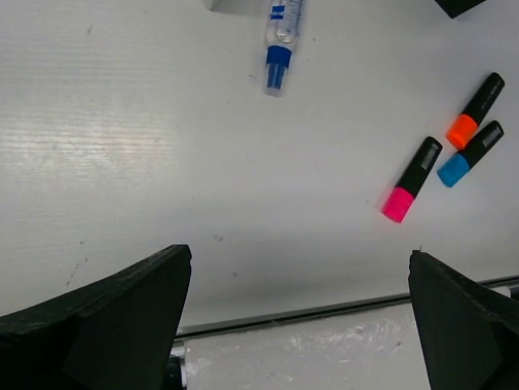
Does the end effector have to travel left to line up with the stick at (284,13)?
yes

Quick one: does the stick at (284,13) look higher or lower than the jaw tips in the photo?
higher

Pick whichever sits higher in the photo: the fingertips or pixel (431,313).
the fingertips

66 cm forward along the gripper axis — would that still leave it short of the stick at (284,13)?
no

